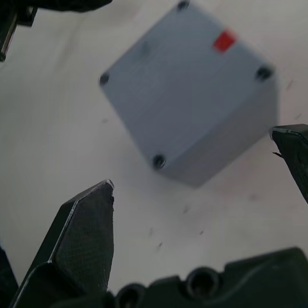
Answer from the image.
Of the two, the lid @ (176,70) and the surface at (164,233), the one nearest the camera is the lid @ (176,70).
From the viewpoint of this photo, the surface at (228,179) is 158 mm away.
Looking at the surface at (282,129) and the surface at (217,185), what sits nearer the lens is the surface at (282,129).
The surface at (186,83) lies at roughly 128 mm from the camera.
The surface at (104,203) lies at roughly 97 mm from the camera.
